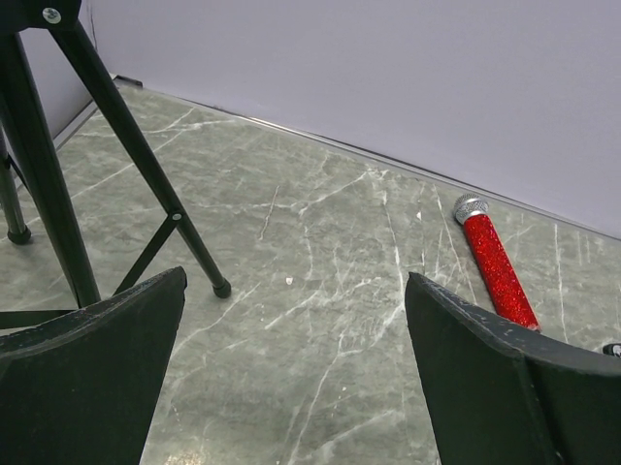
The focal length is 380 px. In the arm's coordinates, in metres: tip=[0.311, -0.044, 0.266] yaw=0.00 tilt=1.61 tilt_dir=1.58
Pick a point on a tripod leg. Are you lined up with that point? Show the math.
Tripod leg: pixel (20, 104)
Going straight down, the gripper lands at: (217, 439)
Offset right in the image ≈ -0.134 m
Offset up in the image ≈ 0.074 m
Image right, in the arm's axes = (cos(yaw), sin(yaw)) = (cos(0.00), sin(0.00)) = (1.000, 0.000)
Image up, in the arm's axes = (-sin(yaw), cos(yaw)) = (0.000, 1.000)
Move = offset right × image right + offset up × image up = -0.134 × (1.000, 0.000) + 0.074 × (0.000, 1.000) = (-0.134, 0.074) m
Goal = tip + move = (0.311, -0.044) + (-0.134, 0.074) = (0.177, 0.030) m
Length of the move = √((-0.134)² + 0.074²) = 0.153 m
Lined up (within 0.02 m)? 0.153 ≥ 0.02, so no
